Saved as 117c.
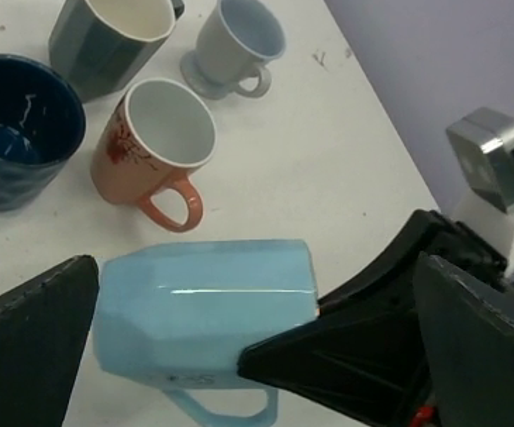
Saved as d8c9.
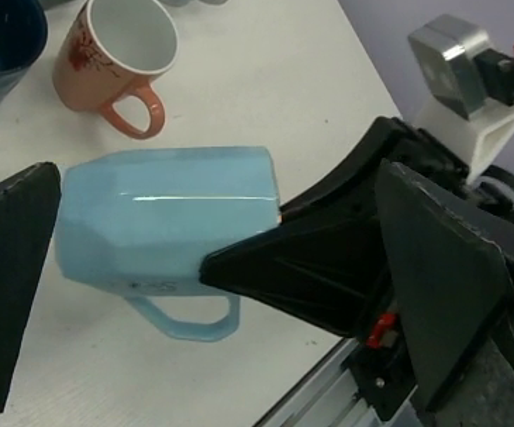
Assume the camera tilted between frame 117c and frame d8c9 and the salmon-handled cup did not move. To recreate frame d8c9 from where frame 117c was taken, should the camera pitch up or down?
down
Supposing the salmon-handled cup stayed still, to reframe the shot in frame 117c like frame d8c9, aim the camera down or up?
down
